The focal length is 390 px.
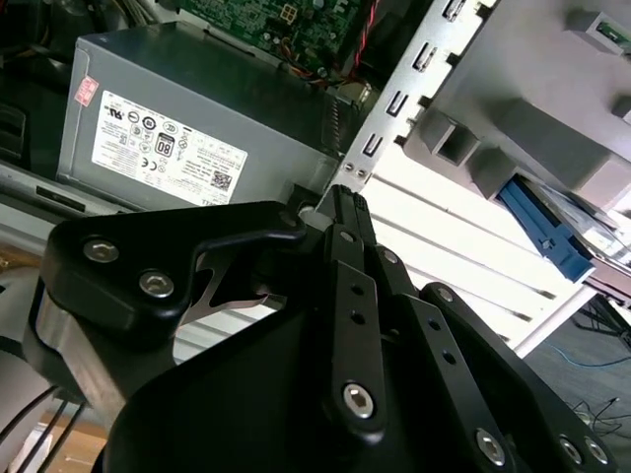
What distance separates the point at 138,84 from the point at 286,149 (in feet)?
0.258

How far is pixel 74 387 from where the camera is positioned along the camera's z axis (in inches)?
3.29

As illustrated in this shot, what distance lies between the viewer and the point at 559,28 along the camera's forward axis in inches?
11.87

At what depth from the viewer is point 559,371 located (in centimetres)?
169.0

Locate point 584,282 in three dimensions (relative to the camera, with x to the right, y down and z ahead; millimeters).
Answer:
(173, 31, 248)

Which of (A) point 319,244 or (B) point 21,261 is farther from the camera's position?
(B) point 21,261

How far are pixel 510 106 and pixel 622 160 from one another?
0.137 m

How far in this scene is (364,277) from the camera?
10.1cm

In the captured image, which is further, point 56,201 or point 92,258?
point 56,201

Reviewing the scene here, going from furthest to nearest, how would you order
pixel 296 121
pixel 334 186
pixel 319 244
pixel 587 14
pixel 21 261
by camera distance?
pixel 21 261, pixel 587 14, pixel 296 121, pixel 334 186, pixel 319 244

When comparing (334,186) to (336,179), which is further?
(336,179)

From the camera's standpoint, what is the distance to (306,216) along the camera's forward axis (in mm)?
134

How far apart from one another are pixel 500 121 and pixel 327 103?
0.159 meters

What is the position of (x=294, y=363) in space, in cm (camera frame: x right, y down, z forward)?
(-0.4, 2.5, 7.6)

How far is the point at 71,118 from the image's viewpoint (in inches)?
7.85

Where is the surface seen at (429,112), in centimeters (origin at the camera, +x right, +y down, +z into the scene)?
(10.1, -10.7, 34.2)

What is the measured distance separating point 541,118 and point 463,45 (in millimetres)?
86

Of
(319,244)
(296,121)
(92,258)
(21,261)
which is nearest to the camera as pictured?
(92,258)

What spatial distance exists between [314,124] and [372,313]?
177mm

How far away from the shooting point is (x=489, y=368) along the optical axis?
9.7cm

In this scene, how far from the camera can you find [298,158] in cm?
20.7

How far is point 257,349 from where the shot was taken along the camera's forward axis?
75 millimetres

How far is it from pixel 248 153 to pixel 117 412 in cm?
15.9
